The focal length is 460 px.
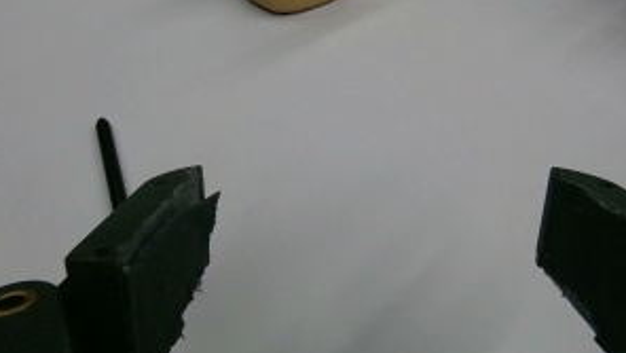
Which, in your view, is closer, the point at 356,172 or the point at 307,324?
the point at 307,324

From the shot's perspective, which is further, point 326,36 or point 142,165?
point 326,36

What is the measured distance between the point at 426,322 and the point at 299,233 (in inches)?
2.55

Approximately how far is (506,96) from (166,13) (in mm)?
222

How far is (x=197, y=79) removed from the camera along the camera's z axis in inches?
10.38

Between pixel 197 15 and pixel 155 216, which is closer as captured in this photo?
pixel 155 216

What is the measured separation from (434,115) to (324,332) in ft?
0.45

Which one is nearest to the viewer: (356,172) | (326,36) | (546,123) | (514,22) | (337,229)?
(337,229)

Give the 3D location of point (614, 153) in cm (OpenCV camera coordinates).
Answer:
(16.7, -1.3, 24.4)

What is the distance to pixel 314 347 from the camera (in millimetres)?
175

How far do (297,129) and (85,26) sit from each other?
0.513 feet

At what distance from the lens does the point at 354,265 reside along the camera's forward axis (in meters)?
0.20

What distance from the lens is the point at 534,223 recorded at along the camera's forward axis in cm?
21.4

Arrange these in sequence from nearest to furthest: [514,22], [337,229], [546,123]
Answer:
[337,229], [546,123], [514,22]

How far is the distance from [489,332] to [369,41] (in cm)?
19.2

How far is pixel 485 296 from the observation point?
0.622 feet

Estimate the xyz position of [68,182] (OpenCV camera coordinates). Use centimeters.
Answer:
(-11.2, 0.3, 21.6)

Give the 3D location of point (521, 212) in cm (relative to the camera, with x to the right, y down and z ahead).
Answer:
(10.1, 1.7, 21.7)

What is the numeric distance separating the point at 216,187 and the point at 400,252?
0.295 feet

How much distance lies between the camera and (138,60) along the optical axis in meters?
0.27

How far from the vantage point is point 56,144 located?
22.9 cm

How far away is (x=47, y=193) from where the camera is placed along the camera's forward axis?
0.21m

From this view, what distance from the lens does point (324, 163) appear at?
0.23m
